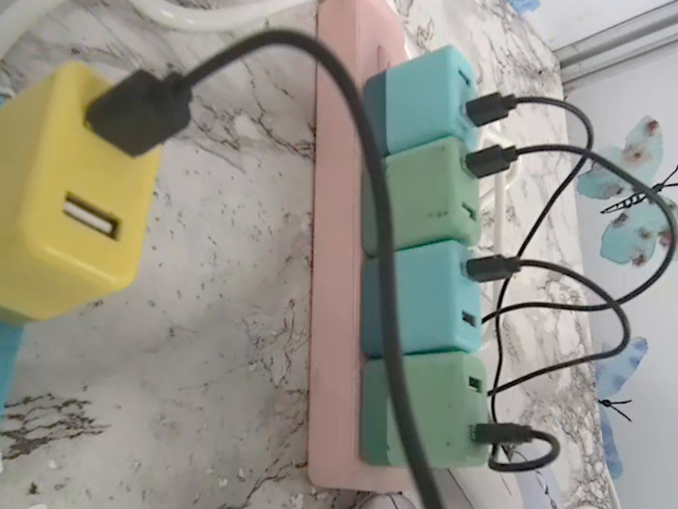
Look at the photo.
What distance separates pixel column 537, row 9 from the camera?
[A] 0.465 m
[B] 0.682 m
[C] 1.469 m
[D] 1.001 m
B
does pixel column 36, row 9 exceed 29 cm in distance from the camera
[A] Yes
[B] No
B
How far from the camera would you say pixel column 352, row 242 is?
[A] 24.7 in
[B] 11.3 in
B
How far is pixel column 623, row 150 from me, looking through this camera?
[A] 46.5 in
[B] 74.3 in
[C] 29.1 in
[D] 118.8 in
C
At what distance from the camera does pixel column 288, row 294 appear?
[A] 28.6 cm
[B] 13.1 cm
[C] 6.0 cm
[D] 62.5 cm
A
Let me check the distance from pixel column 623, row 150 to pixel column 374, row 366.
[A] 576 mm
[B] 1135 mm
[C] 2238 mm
A
